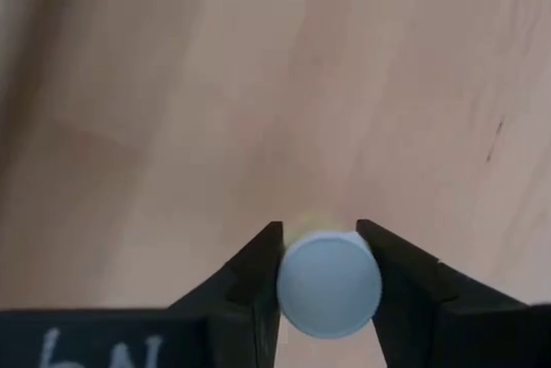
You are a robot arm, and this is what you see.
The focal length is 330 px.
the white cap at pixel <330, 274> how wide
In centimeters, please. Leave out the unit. 2.5
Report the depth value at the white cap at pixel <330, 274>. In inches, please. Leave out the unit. 3.2
